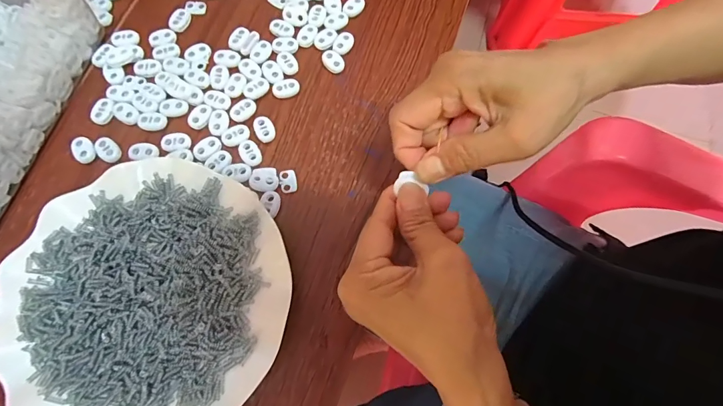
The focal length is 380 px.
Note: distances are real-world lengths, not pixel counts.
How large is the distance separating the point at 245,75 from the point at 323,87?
66 millimetres

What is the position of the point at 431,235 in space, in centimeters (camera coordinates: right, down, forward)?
(3.9, 1.8, 20.9)

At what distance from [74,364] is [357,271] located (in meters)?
0.192

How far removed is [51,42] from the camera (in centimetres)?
29.6

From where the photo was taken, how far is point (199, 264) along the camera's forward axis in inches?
10.27

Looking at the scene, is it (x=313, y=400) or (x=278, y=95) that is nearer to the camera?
(x=313, y=400)

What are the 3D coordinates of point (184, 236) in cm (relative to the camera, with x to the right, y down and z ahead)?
(-12.4, 2.3, 26.5)

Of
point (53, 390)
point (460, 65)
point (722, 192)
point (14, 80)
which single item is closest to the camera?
point (460, 65)

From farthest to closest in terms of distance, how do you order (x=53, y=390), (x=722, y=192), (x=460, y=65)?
(x=722, y=192) > (x=53, y=390) > (x=460, y=65)

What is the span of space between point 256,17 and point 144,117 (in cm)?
13.2

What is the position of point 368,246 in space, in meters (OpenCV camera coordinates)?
(0.004, 0.025, 0.213)

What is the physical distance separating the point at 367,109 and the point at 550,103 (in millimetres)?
153

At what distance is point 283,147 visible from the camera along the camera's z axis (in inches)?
12.15

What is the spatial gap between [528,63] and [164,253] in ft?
0.847

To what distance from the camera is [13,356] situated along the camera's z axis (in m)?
0.237

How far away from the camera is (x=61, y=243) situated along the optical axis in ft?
0.852

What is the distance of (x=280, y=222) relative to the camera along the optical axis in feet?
0.950

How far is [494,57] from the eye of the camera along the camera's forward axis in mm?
208

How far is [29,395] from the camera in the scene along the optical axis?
0.231 meters

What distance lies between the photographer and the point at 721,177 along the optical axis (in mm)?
350

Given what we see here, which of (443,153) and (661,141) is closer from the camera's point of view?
(443,153)

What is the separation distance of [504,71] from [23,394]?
341 mm

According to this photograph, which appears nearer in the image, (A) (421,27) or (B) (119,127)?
(B) (119,127)
